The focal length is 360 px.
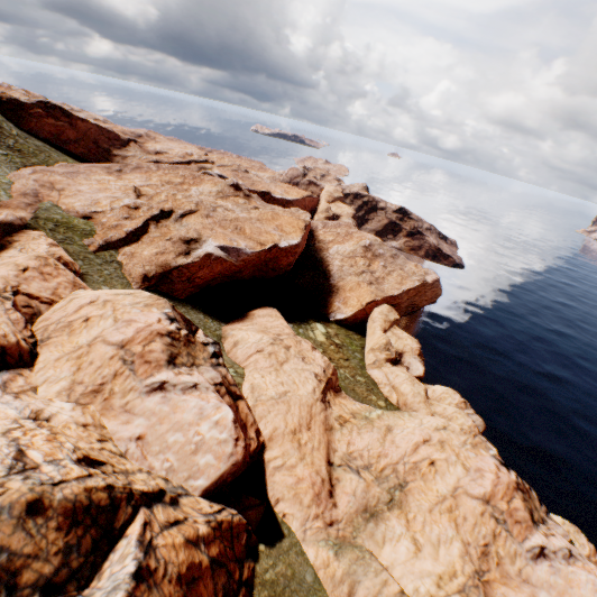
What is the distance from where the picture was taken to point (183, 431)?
19857 mm

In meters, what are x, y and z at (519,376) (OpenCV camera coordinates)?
(32.94, 11.62, 54.90)

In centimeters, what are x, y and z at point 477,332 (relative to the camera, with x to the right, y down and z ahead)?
(3127, 593, 6386)

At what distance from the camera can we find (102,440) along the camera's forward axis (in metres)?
18.2

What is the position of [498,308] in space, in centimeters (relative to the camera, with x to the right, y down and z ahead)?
(4154, 191, 7579)

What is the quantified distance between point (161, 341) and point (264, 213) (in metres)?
35.9

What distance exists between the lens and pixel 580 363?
6358 centimetres

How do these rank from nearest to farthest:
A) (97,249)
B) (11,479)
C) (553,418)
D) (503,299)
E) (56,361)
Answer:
(11,479), (56,361), (97,249), (553,418), (503,299)

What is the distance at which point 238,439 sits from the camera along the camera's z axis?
20.1 metres

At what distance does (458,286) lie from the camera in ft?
265

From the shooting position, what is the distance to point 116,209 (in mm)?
43934

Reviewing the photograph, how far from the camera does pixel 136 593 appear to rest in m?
10.9

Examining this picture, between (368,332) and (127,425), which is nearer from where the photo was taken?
(127,425)

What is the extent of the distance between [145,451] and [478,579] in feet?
66.1

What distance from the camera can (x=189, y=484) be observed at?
61.9 feet

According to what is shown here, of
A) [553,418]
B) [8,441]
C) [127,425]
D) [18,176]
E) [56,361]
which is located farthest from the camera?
[553,418]

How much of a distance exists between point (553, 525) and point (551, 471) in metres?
18.5

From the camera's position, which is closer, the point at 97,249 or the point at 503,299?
the point at 97,249

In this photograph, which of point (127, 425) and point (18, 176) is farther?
point (18, 176)

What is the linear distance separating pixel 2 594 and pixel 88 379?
42.4 ft

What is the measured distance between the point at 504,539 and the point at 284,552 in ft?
46.0

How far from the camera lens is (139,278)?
36.3m

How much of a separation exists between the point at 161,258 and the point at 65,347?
1700 centimetres
